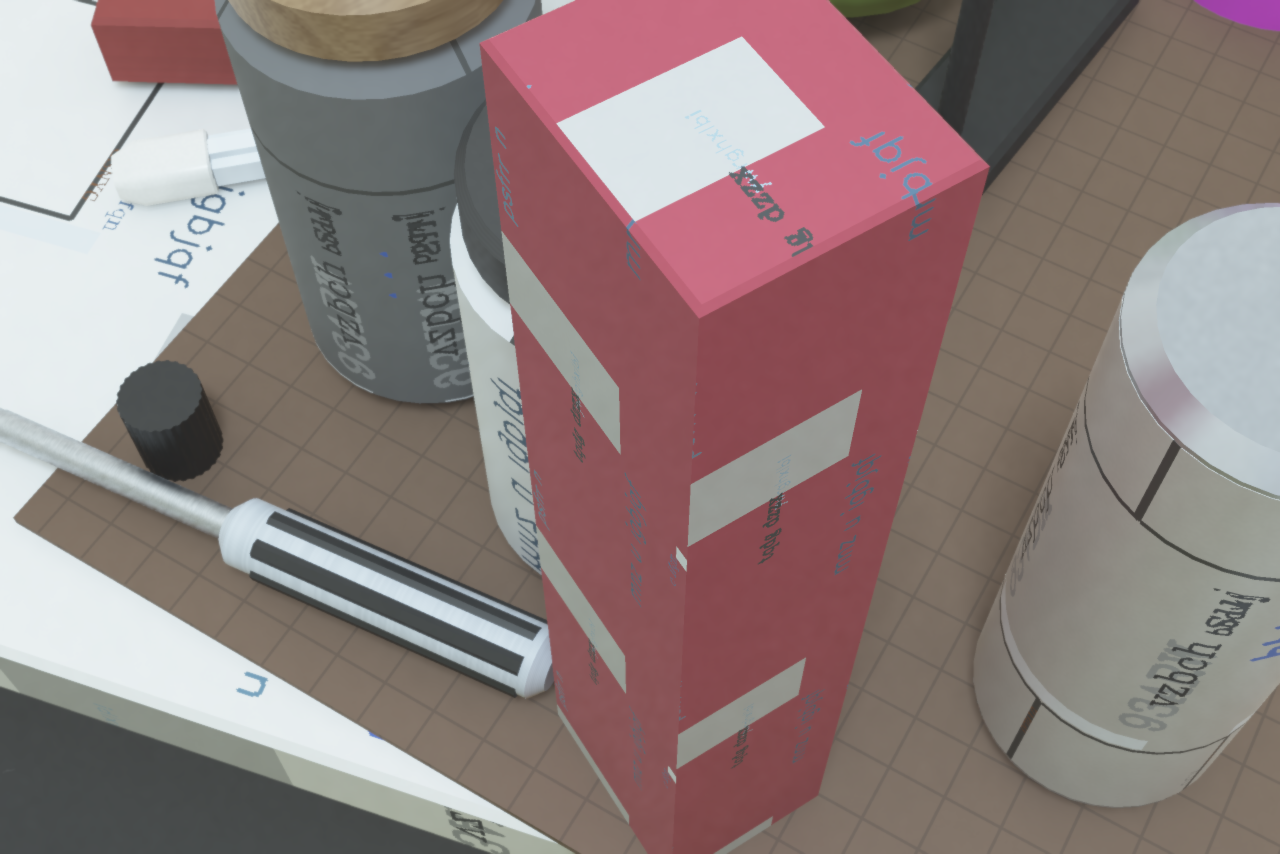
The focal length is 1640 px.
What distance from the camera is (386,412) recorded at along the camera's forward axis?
1.262ft

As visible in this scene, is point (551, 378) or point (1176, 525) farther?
point (1176, 525)

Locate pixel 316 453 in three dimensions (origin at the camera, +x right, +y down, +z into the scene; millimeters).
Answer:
(-75, 6, 379)

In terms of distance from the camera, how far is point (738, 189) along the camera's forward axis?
0.167 meters

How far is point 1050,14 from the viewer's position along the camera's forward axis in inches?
17.17

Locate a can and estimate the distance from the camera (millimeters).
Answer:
(1153, 535), 247 millimeters

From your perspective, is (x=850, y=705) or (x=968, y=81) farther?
(x=968, y=81)

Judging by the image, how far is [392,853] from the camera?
1110 mm

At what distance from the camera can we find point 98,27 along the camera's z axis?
42.1 centimetres

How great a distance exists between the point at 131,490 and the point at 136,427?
15 millimetres

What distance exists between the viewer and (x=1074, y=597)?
27.7 centimetres

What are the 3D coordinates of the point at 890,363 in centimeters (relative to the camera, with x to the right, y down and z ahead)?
(2.9, -0.7, 19.3)

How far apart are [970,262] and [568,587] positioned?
0.582ft

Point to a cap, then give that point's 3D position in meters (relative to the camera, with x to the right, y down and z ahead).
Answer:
[170,420], at (-0.103, -0.001, 0.358)

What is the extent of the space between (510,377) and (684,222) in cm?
13.1

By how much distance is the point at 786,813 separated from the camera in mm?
331

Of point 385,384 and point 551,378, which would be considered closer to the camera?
point 551,378

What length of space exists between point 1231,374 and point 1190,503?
0.064 ft

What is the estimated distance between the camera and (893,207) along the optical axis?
0.166m
